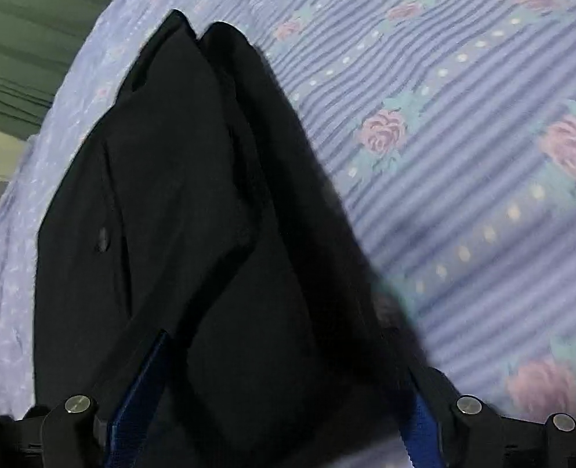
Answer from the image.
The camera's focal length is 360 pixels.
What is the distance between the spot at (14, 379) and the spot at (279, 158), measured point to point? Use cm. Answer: ~70.2 centimetres
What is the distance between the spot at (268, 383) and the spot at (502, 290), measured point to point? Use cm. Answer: ~7.4 centimetres
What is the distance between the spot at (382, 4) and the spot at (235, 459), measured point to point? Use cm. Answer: ~19.4 centimetres
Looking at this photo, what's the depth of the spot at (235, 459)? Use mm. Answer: Its depth is about 109 millimetres.
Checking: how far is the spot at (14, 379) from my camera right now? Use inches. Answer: The camera is 19.5 inches from the spot at (14, 379).
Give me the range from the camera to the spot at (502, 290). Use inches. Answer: 3.2 inches from the camera.
